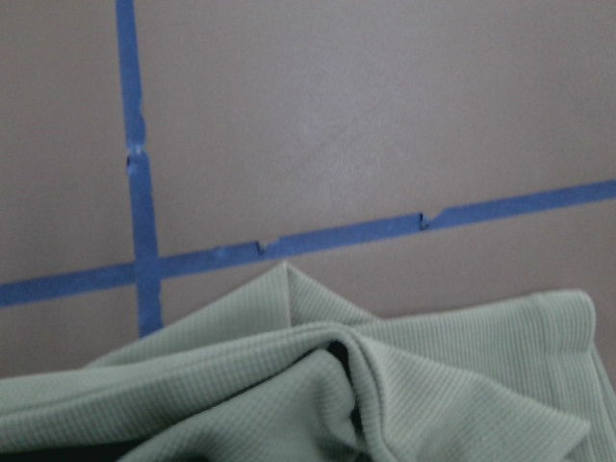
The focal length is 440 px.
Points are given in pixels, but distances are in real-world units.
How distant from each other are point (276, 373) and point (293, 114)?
12.9 cm

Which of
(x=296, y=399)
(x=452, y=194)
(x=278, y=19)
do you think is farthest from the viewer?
(x=278, y=19)

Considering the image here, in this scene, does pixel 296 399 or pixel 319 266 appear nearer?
pixel 296 399

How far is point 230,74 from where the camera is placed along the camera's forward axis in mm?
236

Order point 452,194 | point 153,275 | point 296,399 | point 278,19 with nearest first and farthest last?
point 296,399 < point 153,275 < point 452,194 < point 278,19

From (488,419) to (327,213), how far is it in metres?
0.107

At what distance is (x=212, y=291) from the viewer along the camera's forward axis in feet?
0.613

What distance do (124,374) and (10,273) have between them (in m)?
0.068

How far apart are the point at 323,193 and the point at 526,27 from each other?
17.4cm

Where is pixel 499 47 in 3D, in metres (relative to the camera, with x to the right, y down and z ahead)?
(0.111, -0.106, 0.260)

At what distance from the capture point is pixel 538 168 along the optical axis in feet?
0.742

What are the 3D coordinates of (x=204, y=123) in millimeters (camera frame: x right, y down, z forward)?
(-52, -53, 222)

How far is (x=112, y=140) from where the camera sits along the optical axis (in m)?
0.213

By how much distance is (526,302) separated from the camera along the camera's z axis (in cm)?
19.4

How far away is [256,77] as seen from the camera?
9.32 inches

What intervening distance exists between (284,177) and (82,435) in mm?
132

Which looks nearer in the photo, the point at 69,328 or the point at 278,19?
the point at 69,328

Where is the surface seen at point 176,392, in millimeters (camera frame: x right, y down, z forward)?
(-49, 60, 163)

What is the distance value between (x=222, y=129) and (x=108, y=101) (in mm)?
59

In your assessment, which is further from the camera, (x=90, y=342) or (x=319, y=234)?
(x=319, y=234)

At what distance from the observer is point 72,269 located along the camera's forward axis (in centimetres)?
18.6

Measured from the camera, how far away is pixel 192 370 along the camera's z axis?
0.166 meters

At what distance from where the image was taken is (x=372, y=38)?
255 millimetres
